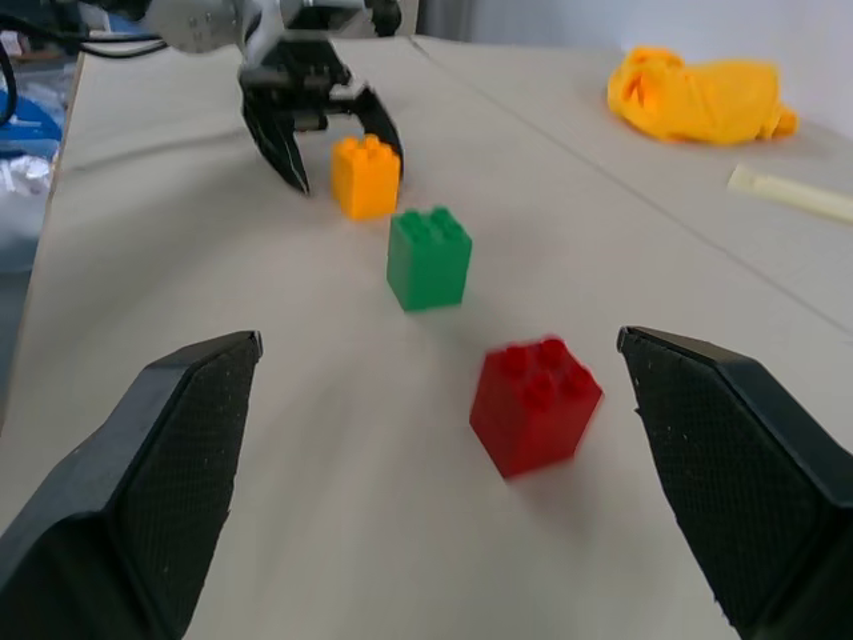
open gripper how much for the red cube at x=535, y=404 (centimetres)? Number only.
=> 5.1
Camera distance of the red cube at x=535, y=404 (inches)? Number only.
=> 7.1
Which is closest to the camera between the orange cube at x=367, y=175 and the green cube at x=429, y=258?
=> green cube
